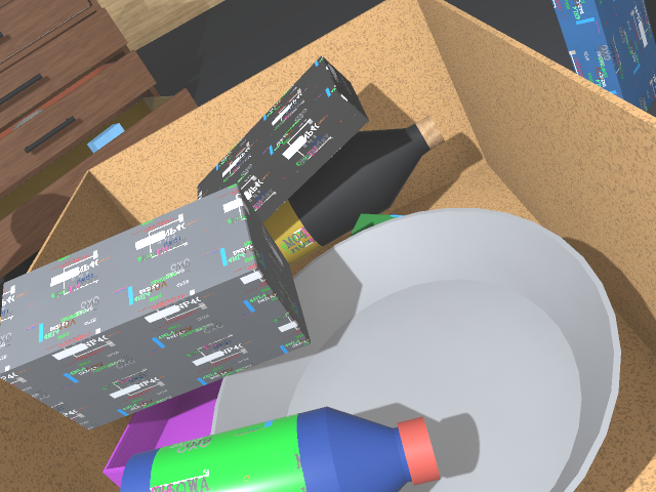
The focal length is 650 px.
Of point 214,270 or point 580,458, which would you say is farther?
point 214,270

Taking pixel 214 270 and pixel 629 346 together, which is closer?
pixel 214 270

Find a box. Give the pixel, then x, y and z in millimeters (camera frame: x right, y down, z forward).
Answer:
(151, 313), at (-97, 37, 356)

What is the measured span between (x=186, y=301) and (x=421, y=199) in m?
0.455

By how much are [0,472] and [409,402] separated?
0.831 feet

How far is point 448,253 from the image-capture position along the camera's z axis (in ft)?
1.431

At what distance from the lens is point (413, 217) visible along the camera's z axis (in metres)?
0.440

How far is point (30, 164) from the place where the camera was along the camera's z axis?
1441 millimetres

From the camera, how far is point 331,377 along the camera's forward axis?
0.436 meters

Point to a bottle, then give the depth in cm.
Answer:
[291,457], 29.8 cm

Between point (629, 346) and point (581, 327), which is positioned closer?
point (581, 327)

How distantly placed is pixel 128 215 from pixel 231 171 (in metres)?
0.201

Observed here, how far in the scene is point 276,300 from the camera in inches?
14.82

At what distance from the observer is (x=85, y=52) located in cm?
147.7

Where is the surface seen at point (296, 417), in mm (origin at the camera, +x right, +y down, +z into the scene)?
(-15, 84, 319)

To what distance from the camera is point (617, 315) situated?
489 mm

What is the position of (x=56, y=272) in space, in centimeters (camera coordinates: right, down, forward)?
(-16.7, 1.6, 39.6)

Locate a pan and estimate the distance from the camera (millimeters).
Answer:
(453,349), 403 millimeters

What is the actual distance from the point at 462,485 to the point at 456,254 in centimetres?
15.0

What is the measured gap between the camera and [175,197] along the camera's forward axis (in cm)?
73.4
